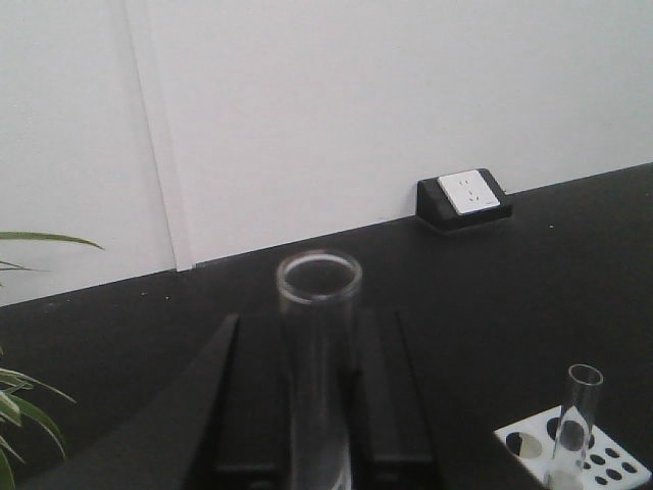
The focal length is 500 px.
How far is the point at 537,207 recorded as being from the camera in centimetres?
93.3

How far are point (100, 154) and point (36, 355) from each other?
0.883 ft

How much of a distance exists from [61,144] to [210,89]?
21.0cm

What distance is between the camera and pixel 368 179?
0.871 meters

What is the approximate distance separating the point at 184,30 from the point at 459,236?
0.531 meters

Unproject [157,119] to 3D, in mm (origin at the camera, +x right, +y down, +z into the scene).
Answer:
(-219, -145, 701)

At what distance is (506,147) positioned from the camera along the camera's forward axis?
95.9 cm

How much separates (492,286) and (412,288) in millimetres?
109

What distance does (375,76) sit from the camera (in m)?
0.804

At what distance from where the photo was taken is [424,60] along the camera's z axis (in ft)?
2.713

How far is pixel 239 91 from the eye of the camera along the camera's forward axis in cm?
73.1

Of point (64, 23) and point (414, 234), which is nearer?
point (64, 23)

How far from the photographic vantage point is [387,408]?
0.273 ft

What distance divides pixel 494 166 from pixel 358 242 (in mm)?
327

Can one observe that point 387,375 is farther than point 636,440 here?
No

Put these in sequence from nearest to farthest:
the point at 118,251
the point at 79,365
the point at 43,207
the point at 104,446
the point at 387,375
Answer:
the point at 104,446 → the point at 387,375 → the point at 79,365 → the point at 43,207 → the point at 118,251

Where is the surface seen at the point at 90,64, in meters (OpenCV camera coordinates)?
(-0.287, -0.204, 0.647)

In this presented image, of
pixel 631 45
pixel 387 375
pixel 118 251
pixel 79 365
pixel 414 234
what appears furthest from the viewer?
pixel 631 45

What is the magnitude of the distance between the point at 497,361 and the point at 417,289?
165mm

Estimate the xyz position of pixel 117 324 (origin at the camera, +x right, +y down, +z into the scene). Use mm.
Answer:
(-260, 131, 667)

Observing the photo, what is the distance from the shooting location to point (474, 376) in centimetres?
54.6

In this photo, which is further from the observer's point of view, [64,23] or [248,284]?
[248,284]

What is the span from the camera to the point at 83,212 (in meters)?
0.712
